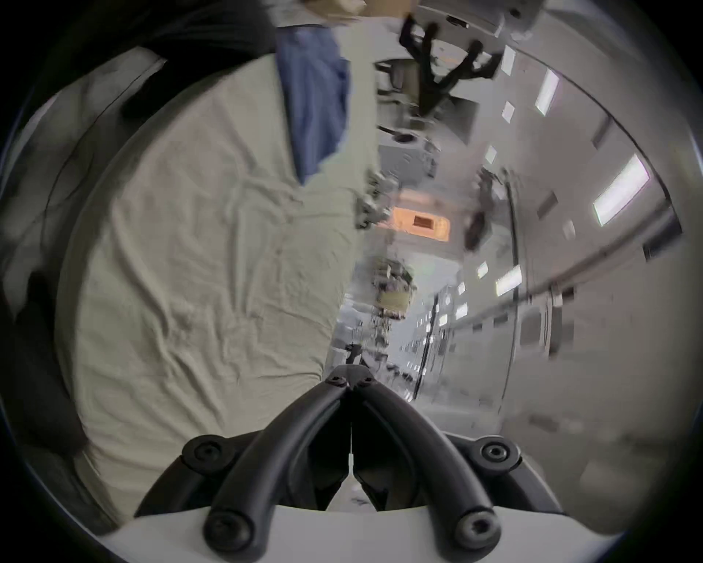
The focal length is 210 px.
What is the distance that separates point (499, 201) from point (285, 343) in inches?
337.13

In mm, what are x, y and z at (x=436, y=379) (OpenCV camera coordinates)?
(3159, 3646, 6828)

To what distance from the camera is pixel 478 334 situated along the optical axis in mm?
7107

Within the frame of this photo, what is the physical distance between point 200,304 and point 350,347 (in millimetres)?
4278

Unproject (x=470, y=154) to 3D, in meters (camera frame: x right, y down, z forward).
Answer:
(4.012, -4.292, 5.451)

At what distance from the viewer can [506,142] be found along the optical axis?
422.7cm

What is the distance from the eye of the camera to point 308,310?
0.78m

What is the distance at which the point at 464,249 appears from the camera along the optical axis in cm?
704.6

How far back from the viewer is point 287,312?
0.61 metres

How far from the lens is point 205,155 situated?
8.70 inches

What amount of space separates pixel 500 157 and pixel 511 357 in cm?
642.7

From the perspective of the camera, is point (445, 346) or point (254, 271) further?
point (445, 346)

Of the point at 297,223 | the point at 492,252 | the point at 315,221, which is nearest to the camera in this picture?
the point at 297,223

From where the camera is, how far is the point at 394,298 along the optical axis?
7.20m

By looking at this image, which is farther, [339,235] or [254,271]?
[339,235]

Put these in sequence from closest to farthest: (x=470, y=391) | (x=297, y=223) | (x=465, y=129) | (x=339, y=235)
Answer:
(x=297, y=223), (x=339, y=235), (x=465, y=129), (x=470, y=391)

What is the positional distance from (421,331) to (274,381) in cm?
767.2

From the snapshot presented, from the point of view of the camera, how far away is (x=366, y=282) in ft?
17.88

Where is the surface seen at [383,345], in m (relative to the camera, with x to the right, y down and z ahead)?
(1.187, 2.312, 7.374)

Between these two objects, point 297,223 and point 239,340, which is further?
point 297,223

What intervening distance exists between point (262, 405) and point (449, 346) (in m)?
8.05

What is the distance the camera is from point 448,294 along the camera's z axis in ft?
24.93

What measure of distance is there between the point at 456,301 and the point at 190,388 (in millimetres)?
8445
